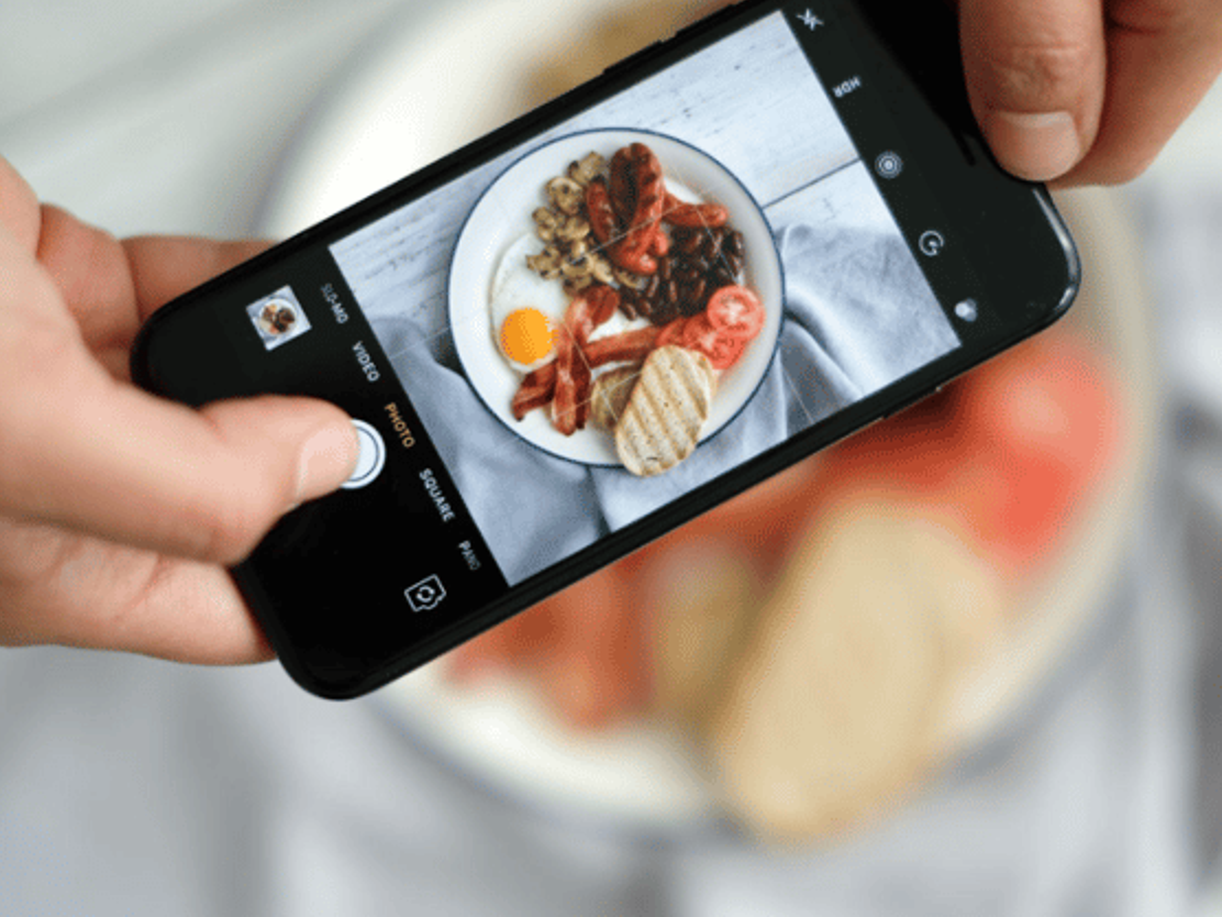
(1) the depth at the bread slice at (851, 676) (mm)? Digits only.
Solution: 376
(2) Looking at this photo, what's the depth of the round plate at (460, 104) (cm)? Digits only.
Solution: 36.0
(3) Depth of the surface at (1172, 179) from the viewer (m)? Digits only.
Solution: 0.385
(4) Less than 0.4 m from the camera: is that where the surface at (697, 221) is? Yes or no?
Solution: Yes
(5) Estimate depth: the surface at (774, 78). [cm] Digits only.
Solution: 28.5
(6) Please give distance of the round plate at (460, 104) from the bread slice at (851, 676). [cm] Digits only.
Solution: 18.3
